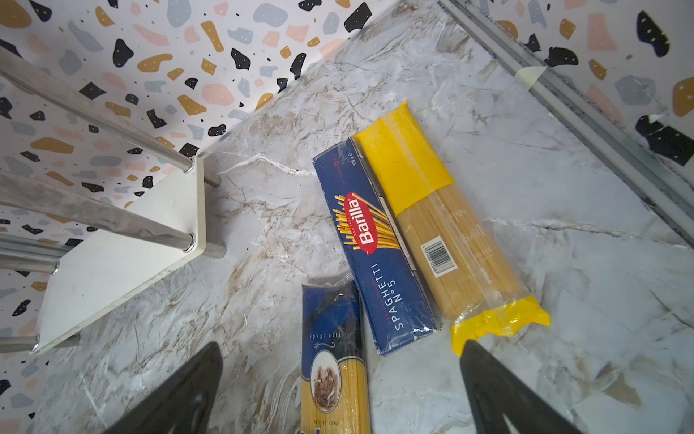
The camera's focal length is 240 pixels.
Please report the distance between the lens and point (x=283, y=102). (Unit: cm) About 52.3 cm.
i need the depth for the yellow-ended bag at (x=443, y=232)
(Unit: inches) 10.8 in or so.
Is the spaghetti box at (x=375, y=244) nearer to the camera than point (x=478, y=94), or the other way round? The spaghetti box at (x=375, y=244), I think.
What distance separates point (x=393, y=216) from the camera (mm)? Depth: 320 mm.
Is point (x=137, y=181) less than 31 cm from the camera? No
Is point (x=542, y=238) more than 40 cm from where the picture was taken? No
